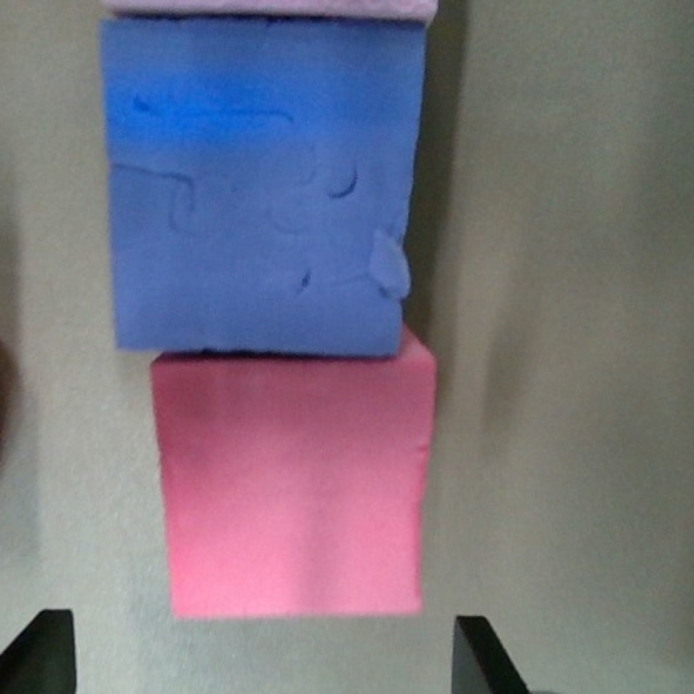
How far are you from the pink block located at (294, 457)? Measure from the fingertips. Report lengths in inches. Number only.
2.3
